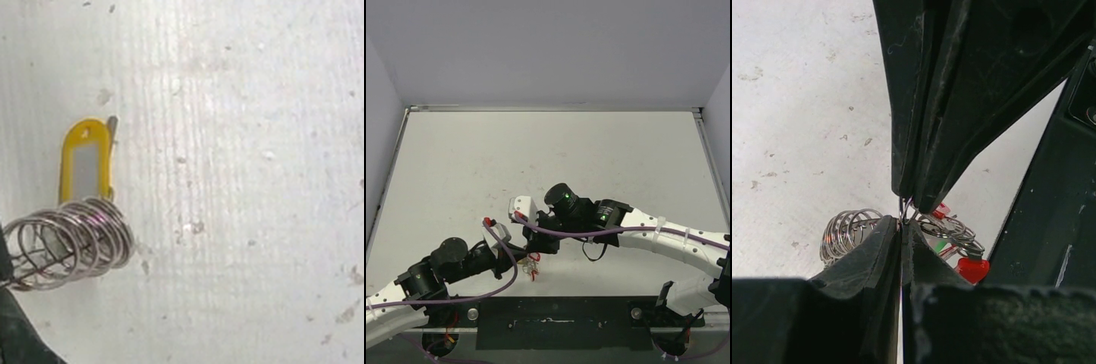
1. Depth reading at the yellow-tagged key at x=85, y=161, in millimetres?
314 mm
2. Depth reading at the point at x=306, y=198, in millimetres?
327 mm
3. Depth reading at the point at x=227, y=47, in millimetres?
328 mm
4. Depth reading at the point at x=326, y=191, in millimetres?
328 mm
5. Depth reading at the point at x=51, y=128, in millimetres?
313 mm
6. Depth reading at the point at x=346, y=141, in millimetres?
331 mm
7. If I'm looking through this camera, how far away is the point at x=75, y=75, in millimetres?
317 mm
